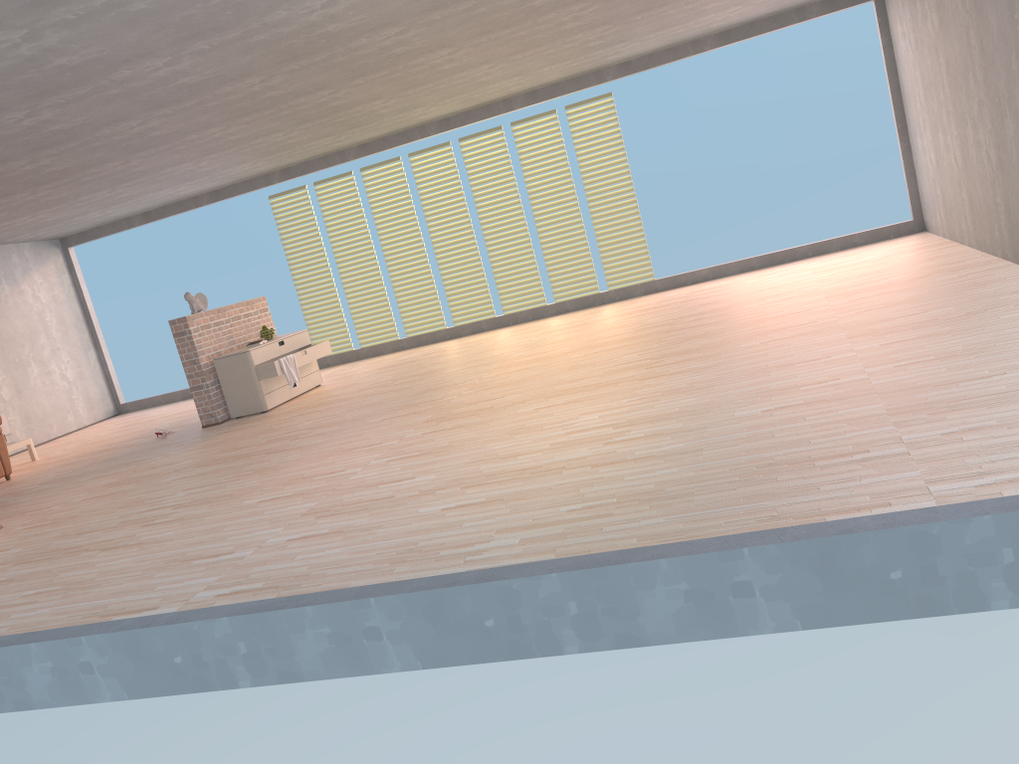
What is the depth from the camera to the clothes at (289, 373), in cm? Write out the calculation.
Edge pixels: (285, 356), (296, 386)
Physical size across the line of sight ≈ 31.3 cm
Size in pixels = √((296 - 285)² + (386 - 356)²) = 32 px
Focal length ≈ 880 px
Distance = focal length · physical size / size in pixels = 880 · 31.3 / 32 = 860.8 cm
